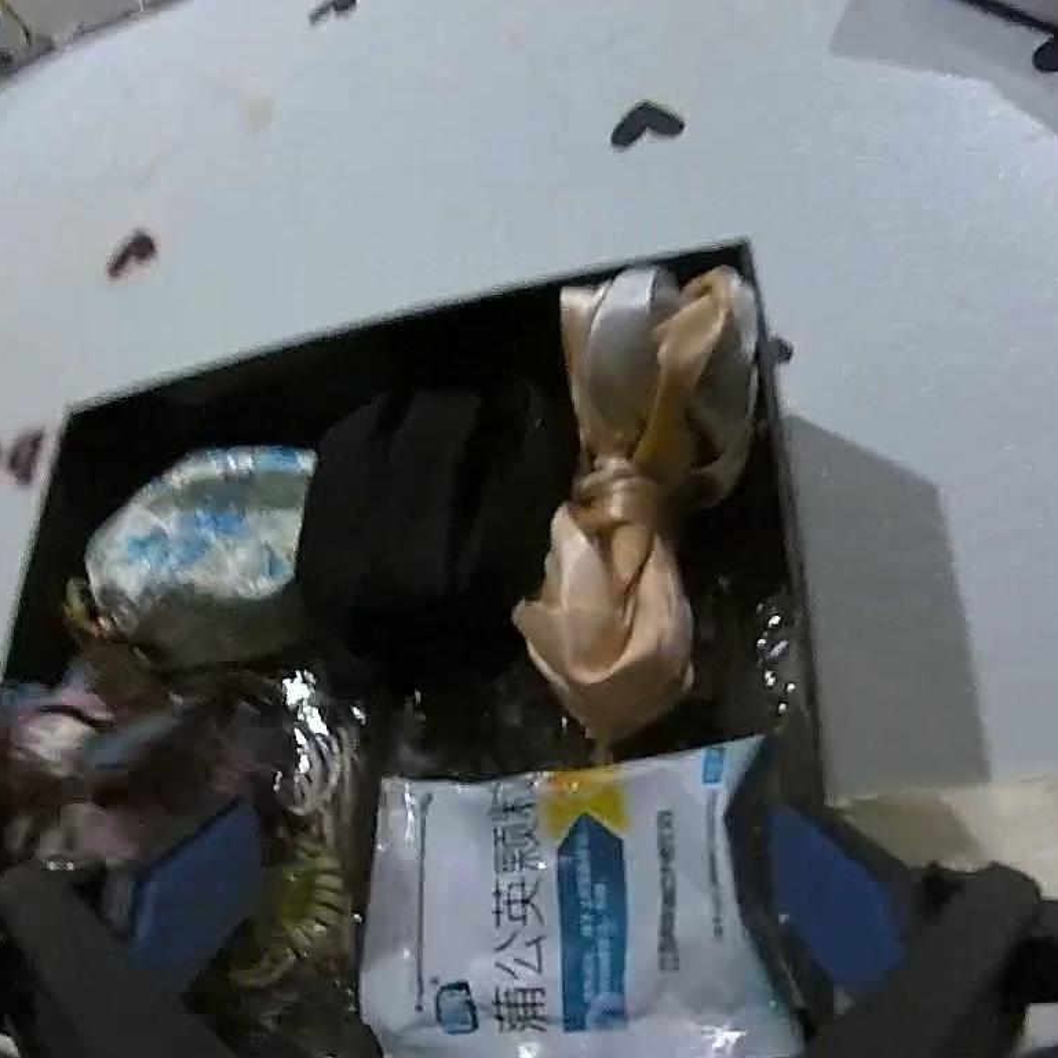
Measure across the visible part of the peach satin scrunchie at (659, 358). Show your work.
Physical size ~ 9.7 cm
Opposite edges: (600, 742), (669, 278)
Size in pixels = sqrt((669 - 600)**2 + (742 - 278)**2) = 469 px
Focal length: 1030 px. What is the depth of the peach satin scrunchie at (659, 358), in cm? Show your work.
Distance = focal length * physical size / size in pixels = 1030 * 9.7 / 469 = 21.3 cm
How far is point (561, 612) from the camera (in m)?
0.201
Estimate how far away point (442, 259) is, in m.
0.348
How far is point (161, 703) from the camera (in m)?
0.210
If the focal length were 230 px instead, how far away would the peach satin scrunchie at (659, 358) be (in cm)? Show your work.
Distance = focal length * physical size / size in pixels = 230 * 9.7 / 469 = 4.8 cm
